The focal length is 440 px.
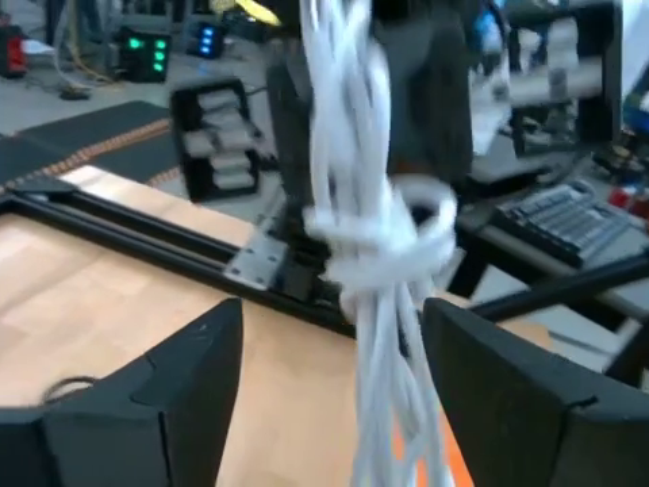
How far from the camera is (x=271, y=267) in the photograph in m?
0.525

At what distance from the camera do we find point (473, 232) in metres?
0.729

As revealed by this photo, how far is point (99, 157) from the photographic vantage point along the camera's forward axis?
2.531 metres

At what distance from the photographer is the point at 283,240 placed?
0.584m

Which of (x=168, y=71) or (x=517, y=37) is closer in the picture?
(x=517, y=37)

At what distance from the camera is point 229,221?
62.3 cm

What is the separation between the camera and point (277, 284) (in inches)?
19.72

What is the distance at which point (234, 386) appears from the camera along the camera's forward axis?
0.094 m

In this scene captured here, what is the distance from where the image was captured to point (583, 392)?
64 millimetres

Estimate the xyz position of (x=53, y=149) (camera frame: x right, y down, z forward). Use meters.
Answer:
(-1.593, -0.553, 2.445)

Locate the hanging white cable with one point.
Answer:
(376, 257)

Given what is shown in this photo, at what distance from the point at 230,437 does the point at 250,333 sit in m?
0.126

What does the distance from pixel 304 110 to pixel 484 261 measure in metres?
0.635

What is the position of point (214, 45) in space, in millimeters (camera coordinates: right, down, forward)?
(-1323, -2365, 5140)

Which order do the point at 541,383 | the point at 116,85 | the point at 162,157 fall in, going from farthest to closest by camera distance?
1. the point at 116,85
2. the point at 162,157
3. the point at 541,383

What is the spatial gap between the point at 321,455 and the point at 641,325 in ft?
1.134

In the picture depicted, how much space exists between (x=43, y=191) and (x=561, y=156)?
0.557m

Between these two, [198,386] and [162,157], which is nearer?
[198,386]
